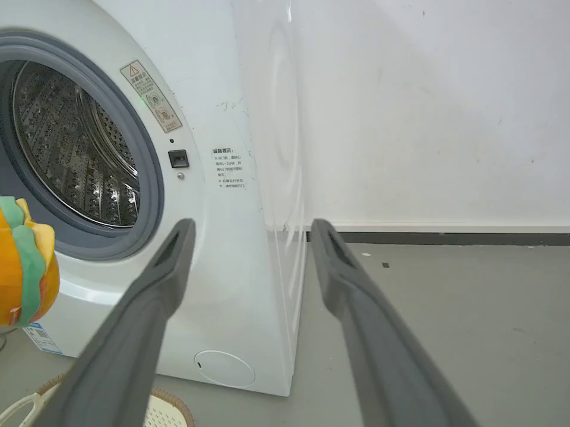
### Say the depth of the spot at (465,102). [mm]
717 mm

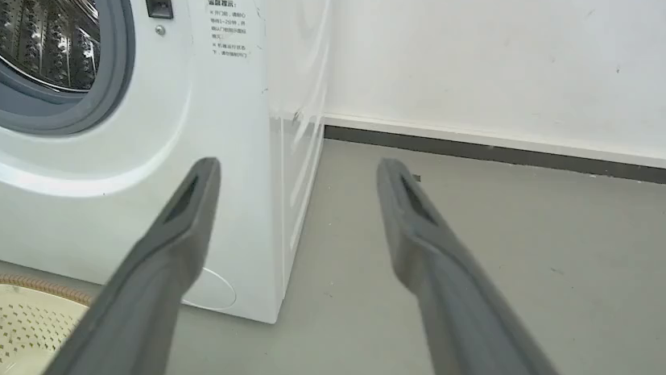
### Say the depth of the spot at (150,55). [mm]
343 mm

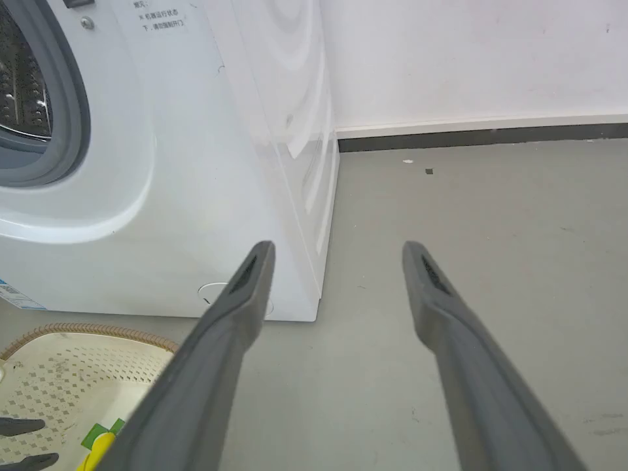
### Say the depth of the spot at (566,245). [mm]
554 mm

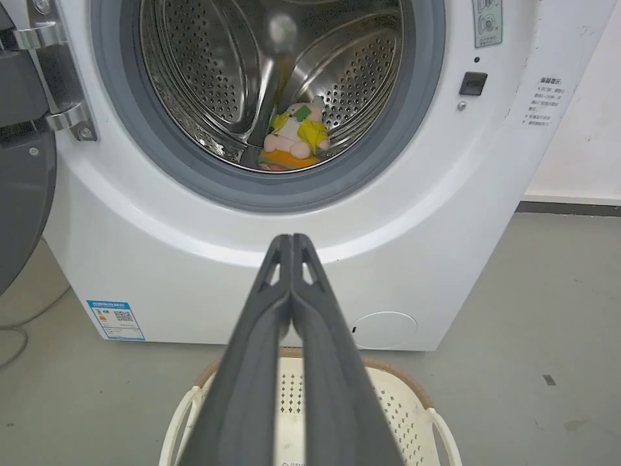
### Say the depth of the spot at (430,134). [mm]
349 mm

